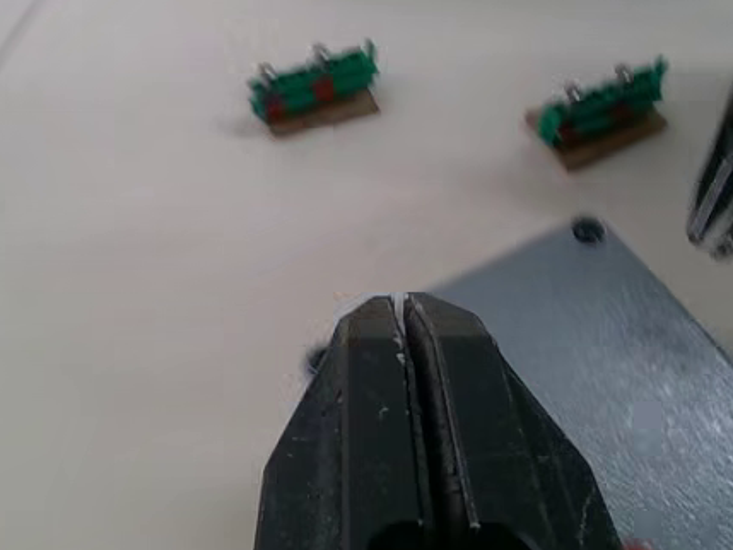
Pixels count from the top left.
[INFO] the grey lid at pixel (643,386) depth value: 14.8 centimeters
[INFO] the spot at pixel (313,480) camera distance: 6.3 centimeters
[INFO] the spot at pixel (313,480) ↔ the grey lid at pixel (643,386) distance: 10.6 centimeters
[INFO] farther item, the spot at pixel (441,315) vs the spot at pixel (600,188): The spot at pixel (600,188)
[INFO] the spot at pixel (344,130) distance from viewpoint: 23.3 centimeters
